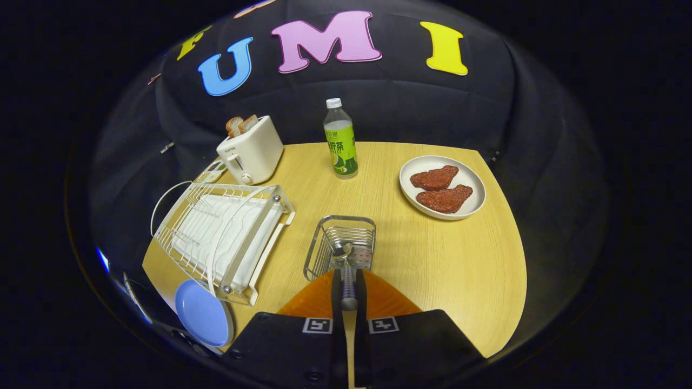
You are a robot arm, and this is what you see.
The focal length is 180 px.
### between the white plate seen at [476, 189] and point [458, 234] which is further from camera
white plate seen at [476, 189]

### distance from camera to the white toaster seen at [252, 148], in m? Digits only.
0.385

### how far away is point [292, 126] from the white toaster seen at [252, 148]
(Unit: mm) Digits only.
302

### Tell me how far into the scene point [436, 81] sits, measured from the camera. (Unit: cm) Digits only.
41.1

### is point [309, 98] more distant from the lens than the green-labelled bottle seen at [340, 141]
yep

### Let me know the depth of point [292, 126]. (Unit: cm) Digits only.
62.2

